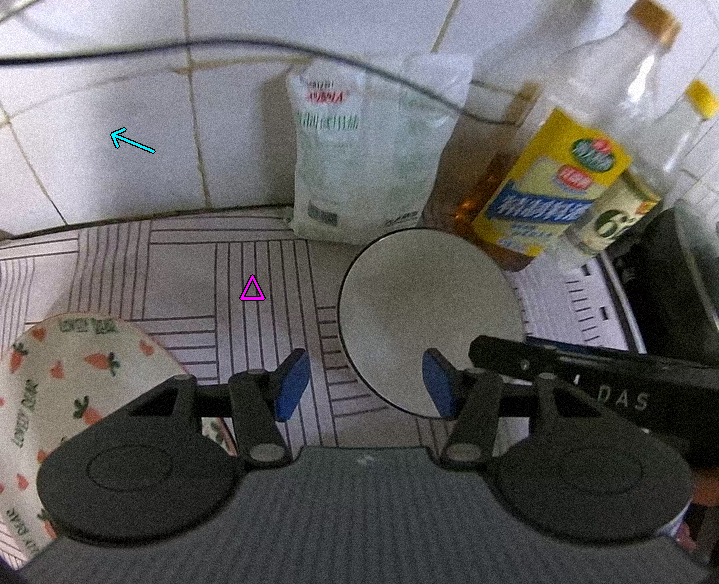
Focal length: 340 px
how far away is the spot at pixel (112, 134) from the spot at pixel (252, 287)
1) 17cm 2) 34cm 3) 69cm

1)

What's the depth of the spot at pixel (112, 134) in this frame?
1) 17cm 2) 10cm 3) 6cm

1)

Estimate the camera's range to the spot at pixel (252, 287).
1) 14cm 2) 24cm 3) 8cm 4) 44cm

2)

